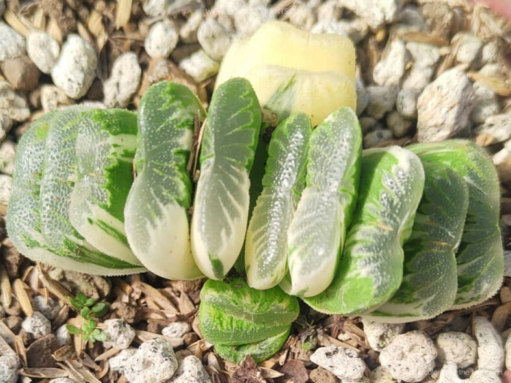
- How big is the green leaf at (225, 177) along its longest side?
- 0.8 inches.
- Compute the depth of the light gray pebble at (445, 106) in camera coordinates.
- 4.0 inches.
